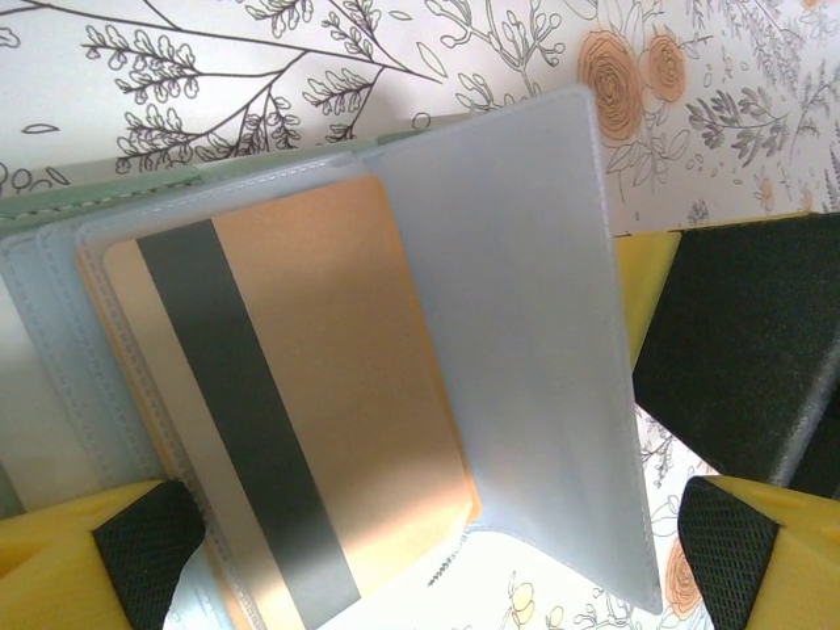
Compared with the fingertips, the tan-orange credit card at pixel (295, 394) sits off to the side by 2.8 cm to the left.
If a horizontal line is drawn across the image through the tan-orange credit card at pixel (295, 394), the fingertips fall below it.
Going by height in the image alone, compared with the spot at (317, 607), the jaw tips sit higher.
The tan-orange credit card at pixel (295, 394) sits 10.4 cm from the camera.
